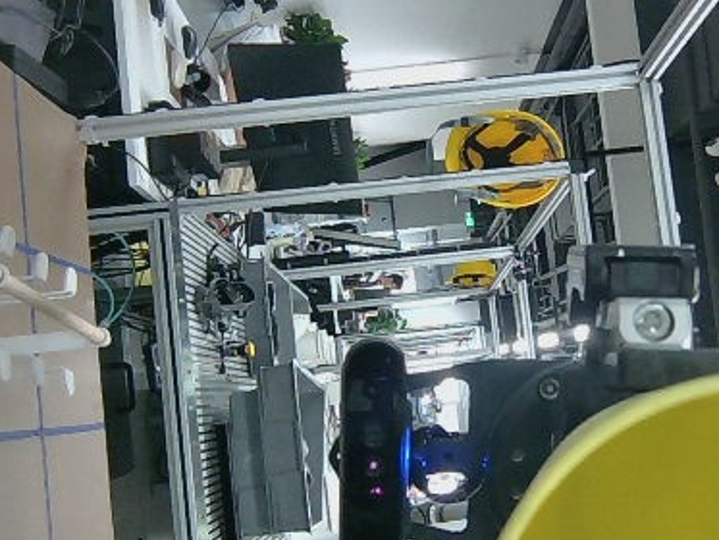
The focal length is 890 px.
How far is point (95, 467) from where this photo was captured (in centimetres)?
136.8

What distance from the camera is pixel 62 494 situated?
48.50 inches

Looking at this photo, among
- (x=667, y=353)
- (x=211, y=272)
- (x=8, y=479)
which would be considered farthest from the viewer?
(x=211, y=272)

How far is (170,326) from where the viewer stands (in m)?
1.99

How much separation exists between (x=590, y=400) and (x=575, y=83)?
1.30 metres

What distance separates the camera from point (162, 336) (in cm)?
198.7

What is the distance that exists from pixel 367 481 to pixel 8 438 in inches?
35.66

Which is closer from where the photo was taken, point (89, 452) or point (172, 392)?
point (89, 452)

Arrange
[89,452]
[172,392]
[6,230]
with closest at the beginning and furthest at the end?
[6,230]
[89,452]
[172,392]

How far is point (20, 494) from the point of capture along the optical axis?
110.7cm

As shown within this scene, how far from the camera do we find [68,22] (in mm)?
1423

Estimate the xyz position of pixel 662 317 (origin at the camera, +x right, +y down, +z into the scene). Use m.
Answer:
(0.070, 0.011, 0.202)

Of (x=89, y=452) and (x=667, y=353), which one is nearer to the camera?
(x=667, y=353)

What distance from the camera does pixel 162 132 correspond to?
1.47m

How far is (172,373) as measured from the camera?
6.475 ft

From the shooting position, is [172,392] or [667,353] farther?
[172,392]

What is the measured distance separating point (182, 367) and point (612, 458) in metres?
1.88

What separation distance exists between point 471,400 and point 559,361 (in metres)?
0.04

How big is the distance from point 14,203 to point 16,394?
24.8 centimetres

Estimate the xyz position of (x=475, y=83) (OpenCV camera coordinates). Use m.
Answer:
(0.189, -0.303, 1.469)

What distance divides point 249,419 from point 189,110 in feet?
3.27

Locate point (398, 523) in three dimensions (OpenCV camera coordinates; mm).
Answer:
(13, 87, 301)

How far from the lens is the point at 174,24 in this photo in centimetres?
253.1
